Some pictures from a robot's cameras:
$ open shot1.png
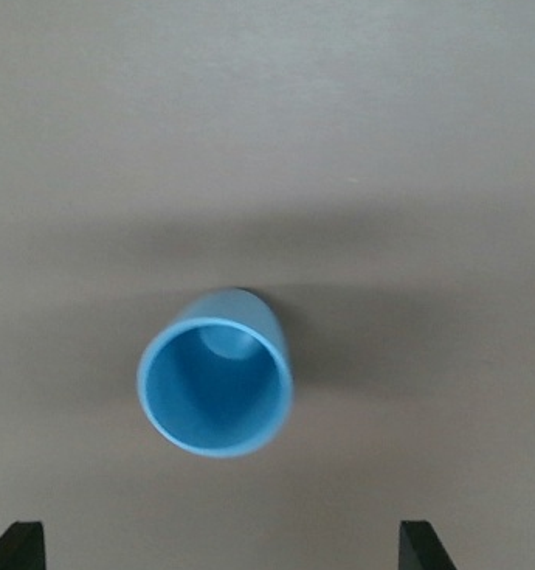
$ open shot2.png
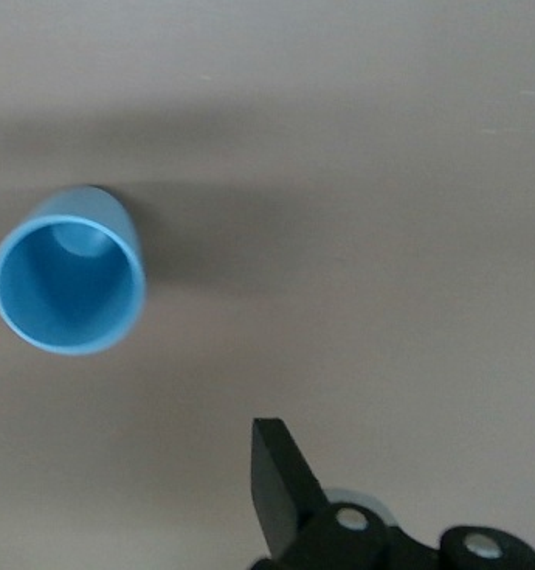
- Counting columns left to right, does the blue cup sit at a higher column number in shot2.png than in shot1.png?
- no
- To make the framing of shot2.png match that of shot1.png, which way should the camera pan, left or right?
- left
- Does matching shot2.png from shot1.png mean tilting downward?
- yes
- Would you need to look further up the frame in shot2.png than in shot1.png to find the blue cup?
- yes
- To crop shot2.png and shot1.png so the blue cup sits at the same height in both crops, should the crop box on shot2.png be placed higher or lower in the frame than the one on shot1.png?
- higher
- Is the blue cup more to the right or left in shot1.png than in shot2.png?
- right
